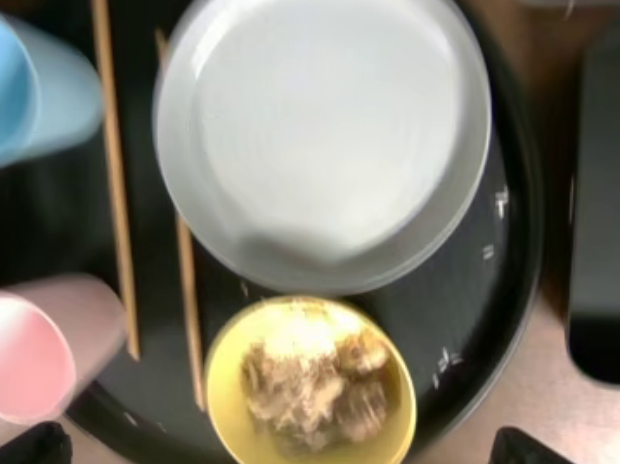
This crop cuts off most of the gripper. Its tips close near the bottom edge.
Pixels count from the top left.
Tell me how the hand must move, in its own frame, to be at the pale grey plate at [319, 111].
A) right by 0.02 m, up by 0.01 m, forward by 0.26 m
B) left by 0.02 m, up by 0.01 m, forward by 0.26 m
A) right by 0.02 m, up by 0.01 m, forward by 0.26 m

